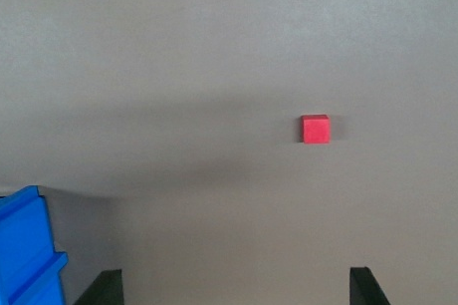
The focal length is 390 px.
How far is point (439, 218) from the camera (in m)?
0.581
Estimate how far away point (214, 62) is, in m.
0.545
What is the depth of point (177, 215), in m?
0.600
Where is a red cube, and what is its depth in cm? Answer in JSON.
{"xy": [316, 126], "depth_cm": 52.8}
